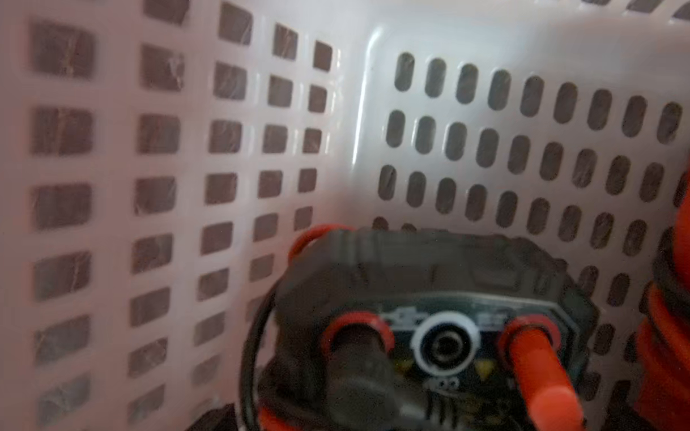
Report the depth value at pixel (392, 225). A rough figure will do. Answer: About 5 in.
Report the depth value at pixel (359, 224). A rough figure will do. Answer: About 5 in.
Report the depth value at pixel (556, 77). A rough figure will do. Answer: About 4 in.
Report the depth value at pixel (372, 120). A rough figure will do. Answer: About 5 in.
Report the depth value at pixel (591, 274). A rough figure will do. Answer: About 4 in.
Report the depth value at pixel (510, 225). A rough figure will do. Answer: About 4 in.
